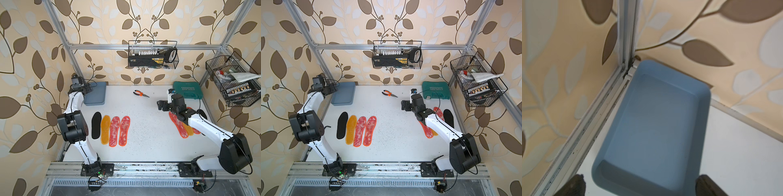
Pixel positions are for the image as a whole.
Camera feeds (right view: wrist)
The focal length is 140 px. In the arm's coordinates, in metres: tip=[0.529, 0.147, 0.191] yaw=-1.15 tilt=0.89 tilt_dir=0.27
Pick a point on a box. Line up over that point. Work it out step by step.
Box: at (649, 130)
Where the gripper would land: (624, 171)
Offset right in the picture ≈ 0.054 m
Offset up in the picture ≈ 0.080 m
Picture right, in the arm's axes = (cos(yaw), sin(yaw)) = (cos(-1.15), sin(-1.15)) = (0.408, -0.913)
Picture up, in the arm's axes = (-sin(yaw), cos(yaw)) = (0.913, 0.408)
Move = offset right × picture right + offset up × picture up = 0.054 × (0.408, -0.913) + 0.080 × (0.913, 0.408) = (0.095, -0.017) m
Goal = tip + move = (0.529, 0.147) + (0.095, -0.017) = (0.624, 0.130) m
Distance to move = √(0.095² + (-0.017)²) = 0.097 m
Lined up already (within 0.02 m)? 0.097 ≥ 0.02, so no
